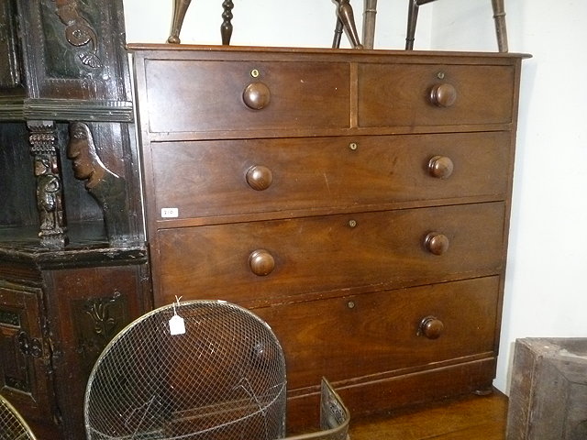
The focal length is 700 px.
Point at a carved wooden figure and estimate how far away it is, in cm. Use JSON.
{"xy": [99, 181], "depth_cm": 196.2}
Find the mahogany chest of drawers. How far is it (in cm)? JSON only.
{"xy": [337, 207], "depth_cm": 202.7}
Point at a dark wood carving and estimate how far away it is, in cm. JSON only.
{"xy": [48, 183], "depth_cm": 191.9}
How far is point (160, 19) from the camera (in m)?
2.310
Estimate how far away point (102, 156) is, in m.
1.972
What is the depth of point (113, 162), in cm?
197.9
